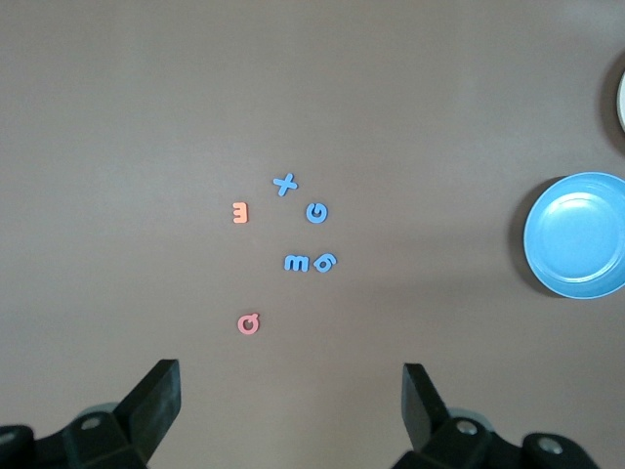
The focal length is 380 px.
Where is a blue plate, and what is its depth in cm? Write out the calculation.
Pixel: (573, 238)
Opposite edges: (574, 175), (574, 297)
Size in the image = 297 - 175 = 122 px
Actual size ≈ 19.2 cm
Distance = focal length × actual size / size in the image = 380 × 19.2 / 122 = 59.8 cm
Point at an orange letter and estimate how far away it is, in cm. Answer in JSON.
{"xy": [239, 207], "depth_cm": 59.9}
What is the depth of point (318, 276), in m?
0.613
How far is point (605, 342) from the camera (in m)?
0.622
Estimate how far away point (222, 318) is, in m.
0.620
